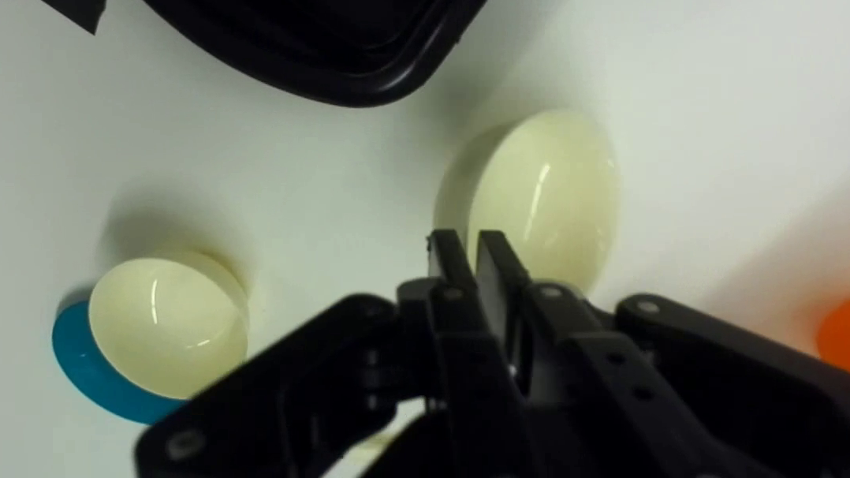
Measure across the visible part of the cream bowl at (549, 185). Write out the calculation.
Actual size ≈ 7.3 cm
Edges: (445, 172), (618, 210)
Apparent size = √((618 - 445)² + (210 - 172)²) = 177 px
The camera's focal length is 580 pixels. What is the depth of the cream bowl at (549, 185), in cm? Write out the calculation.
Depth = focal length · actual size / apparent size = 580 · 7.3 / 177 = 23.9 cm
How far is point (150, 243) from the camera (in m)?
0.310
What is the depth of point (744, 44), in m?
0.207
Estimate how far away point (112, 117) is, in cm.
27.7
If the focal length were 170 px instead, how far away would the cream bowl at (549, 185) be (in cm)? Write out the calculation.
Depth = focal length · actual size / apparent size = 170 · 7.3 / 177 = 7.0 cm
